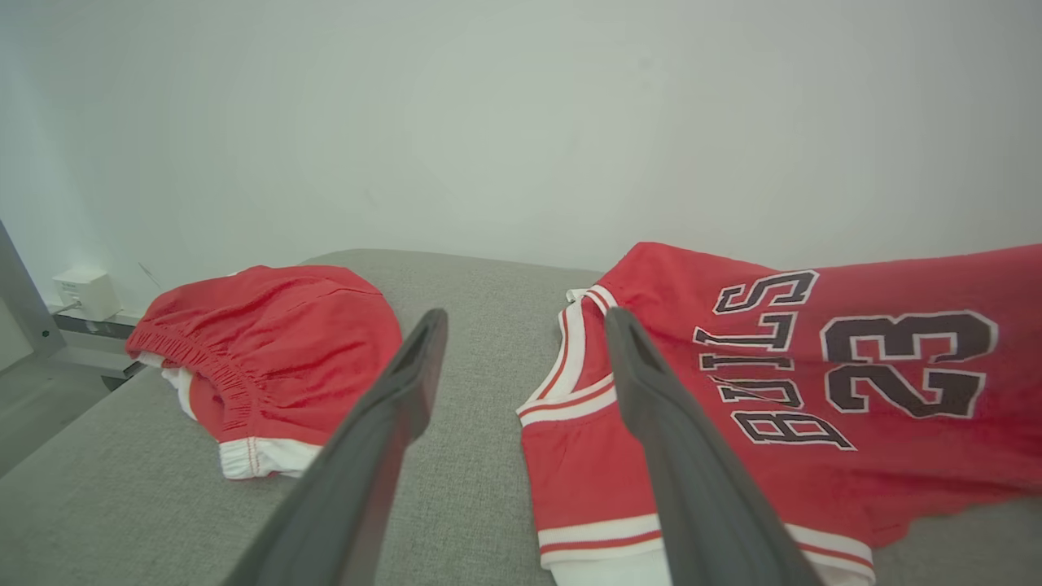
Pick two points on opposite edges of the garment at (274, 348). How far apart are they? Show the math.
Physical span ≈ 16.9 cm
Opposite edges: (189, 416), (363, 279)
Span in the image = √((363 - 189)² + (416 - 279)²) = 221 px
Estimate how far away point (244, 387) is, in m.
0.230
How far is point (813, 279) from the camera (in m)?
0.251
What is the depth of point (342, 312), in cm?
30.1
